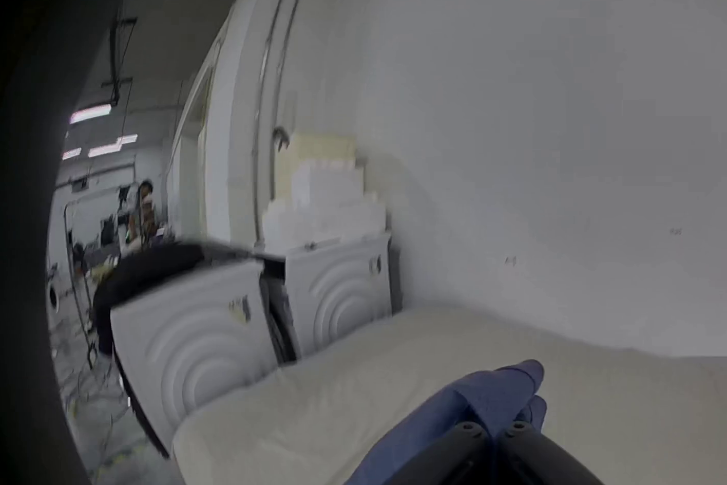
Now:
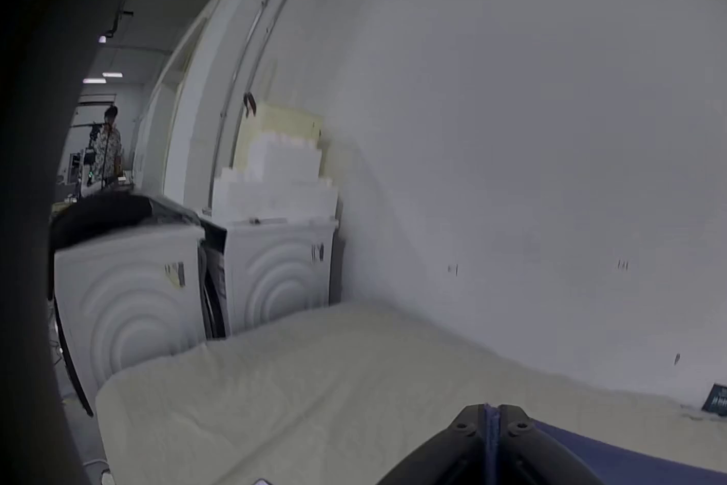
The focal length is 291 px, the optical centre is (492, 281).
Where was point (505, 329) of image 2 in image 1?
[570, 311]
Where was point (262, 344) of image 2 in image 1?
[337, 360]
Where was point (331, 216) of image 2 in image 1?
[383, 229]
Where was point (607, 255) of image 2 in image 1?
[659, 224]
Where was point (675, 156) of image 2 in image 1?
[706, 116]
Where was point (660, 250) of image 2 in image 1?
[709, 212]
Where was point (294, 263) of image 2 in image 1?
[354, 280]
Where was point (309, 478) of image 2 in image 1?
hidden
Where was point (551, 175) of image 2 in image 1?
[591, 154]
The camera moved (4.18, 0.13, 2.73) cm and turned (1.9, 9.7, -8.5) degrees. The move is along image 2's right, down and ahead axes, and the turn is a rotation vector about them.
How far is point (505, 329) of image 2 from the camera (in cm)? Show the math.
Same point in image 1: (570, 311)
Lens distortion: small
Without the rotation = (570, 311) rotated by (-1.9, -9.7, 8.5) degrees = (514, 327)
Disparity in x = 514 - 505 = 9 px, too small to triangulate
Depth: about 116.6 cm
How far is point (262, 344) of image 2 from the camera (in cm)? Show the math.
Same point in image 1: (337, 360)
Lens distortion: too large to triangulate
Depth: about 70.9 cm
